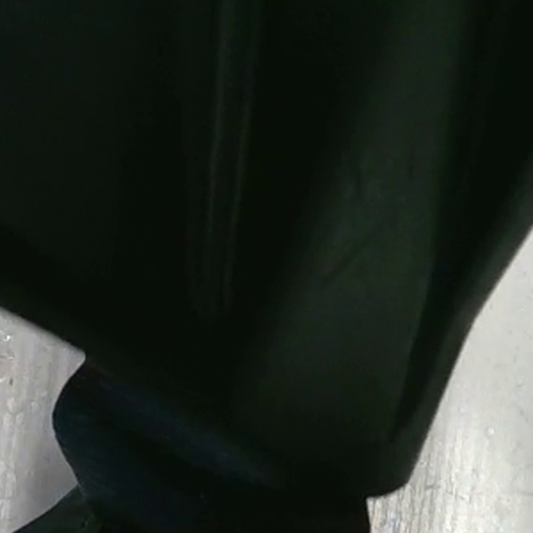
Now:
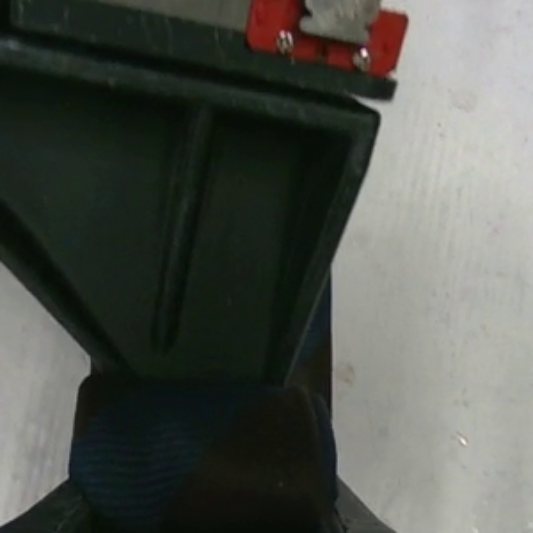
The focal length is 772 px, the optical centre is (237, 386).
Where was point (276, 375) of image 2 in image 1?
moved
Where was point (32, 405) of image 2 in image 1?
out of view
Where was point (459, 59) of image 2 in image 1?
hidden
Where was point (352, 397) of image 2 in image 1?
out of view
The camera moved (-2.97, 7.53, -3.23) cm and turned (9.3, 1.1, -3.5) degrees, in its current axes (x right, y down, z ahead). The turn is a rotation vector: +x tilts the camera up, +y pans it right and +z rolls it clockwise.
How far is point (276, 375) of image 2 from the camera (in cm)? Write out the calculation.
Match in image 1: it moved, so can't triangulate
Depth ≈ 13.6 cm
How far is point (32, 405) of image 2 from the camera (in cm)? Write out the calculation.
Match in image 1: out of view, so can't triangulate
Depth ≈ 16.7 cm
